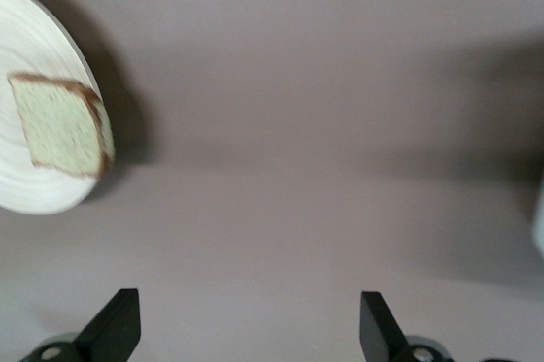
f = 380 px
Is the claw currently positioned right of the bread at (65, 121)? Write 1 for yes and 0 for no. 1
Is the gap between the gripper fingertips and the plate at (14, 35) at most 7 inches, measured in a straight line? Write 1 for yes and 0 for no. 0
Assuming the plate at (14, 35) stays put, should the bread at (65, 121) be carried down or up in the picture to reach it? Up
